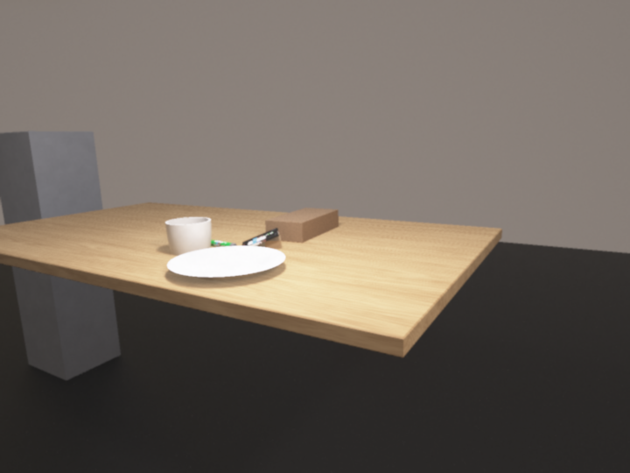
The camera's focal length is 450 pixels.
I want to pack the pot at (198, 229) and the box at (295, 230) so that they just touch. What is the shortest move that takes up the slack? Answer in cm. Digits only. 15.7
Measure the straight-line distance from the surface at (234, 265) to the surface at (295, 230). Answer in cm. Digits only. 26.2
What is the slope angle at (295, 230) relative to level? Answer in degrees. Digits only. 90
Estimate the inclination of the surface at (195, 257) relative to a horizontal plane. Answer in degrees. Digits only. 22
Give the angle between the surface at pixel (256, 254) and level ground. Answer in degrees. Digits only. 22
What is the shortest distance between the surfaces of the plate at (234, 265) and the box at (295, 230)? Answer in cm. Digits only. 15.9
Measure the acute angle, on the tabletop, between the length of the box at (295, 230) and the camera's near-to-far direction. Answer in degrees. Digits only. 27
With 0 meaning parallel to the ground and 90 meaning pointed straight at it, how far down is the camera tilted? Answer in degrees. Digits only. 12
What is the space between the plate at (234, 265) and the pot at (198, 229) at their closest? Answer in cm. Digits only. 3.9
